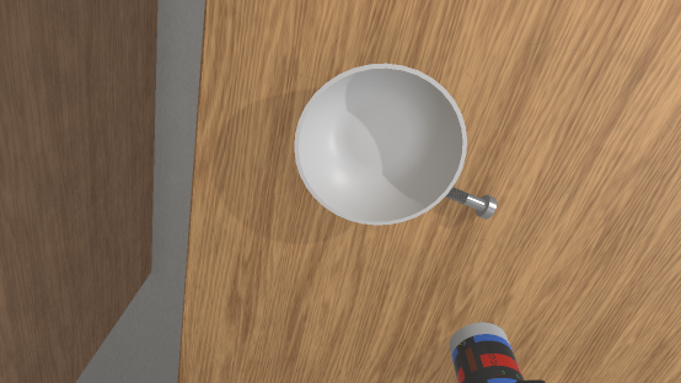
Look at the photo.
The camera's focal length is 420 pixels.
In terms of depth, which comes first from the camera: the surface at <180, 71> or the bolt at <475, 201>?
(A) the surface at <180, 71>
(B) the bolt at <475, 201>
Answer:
B
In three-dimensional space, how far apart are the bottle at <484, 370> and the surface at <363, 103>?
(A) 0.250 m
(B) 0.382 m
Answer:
A
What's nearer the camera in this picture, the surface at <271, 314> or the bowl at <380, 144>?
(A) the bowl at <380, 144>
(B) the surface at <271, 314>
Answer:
A
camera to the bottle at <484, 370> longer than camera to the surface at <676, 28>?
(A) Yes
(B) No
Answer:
A
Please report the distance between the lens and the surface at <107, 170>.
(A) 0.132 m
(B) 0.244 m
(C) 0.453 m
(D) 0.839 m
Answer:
D
